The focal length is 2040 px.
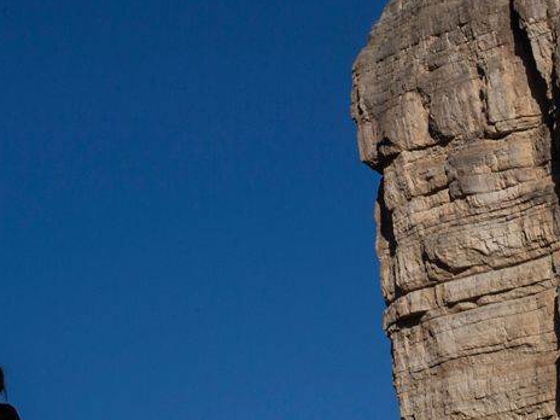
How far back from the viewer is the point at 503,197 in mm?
58474

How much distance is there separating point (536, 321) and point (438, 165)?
6.07 metres

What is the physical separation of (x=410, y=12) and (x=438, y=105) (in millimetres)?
4275

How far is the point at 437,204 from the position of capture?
197ft

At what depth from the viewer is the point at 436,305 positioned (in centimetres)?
5928

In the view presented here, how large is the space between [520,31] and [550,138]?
335 cm

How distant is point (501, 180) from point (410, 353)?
5689 mm

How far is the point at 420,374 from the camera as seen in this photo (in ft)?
194

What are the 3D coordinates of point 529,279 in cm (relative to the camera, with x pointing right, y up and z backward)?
(704, -197, -5746)

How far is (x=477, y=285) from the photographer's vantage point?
192 ft

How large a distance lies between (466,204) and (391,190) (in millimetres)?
2921

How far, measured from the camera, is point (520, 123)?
193ft

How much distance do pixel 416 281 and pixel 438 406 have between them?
12.8 feet

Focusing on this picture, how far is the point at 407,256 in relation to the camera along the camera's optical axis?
60063 mm

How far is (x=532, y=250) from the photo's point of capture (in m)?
57.5

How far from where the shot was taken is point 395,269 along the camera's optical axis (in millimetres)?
60637

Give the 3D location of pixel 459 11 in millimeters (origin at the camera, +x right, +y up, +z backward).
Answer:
(5378, 5964, -60946)

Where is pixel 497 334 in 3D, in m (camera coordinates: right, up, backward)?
(6.15, -3.53, -57.50)
